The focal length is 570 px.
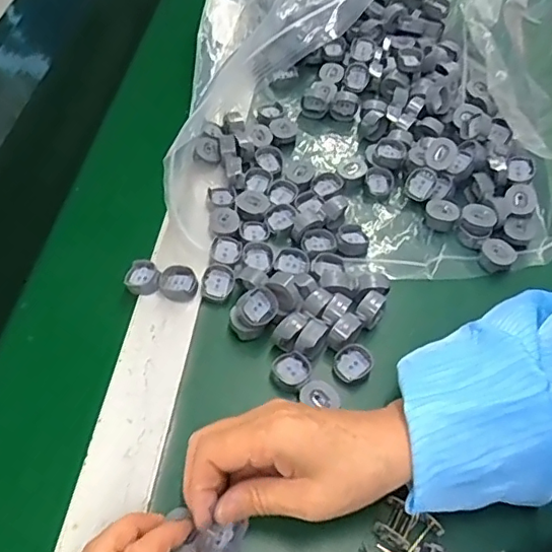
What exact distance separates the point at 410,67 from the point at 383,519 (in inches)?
17.02

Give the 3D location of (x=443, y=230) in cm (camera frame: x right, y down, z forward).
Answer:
(14.5, -3.9, 49.7)

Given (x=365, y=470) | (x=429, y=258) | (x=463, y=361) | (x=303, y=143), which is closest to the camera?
(x=365, y=470)

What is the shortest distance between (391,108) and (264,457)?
0.39m

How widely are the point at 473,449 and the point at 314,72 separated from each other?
429 millimetres

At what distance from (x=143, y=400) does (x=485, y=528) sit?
0.24 metres

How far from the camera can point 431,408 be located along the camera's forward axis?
32.6 cm

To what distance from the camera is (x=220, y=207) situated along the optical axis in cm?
48.6

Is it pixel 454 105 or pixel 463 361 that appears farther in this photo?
pixel 454 105

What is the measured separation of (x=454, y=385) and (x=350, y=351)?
0.10 m

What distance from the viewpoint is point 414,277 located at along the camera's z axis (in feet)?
1.57

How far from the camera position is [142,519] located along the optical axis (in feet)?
1.10

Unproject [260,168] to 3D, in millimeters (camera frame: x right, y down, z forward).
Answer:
(-14, -96, 517)

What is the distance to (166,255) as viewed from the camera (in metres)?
0.45

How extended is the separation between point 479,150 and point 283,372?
0.28 metres

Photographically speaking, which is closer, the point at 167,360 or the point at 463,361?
the point at 463,361

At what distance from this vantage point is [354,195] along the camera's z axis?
523mm

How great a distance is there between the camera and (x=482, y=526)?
1.218 ft

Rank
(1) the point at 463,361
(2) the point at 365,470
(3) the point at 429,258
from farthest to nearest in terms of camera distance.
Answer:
(3) the point at 429,258
(1) the point at 463,361
(2) the point at 365,470

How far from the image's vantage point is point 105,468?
37.4cm

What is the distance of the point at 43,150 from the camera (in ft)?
3.29

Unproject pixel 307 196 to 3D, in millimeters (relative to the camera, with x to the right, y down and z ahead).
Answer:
(28, -71, 509)

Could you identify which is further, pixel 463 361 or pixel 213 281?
pixel 213 281
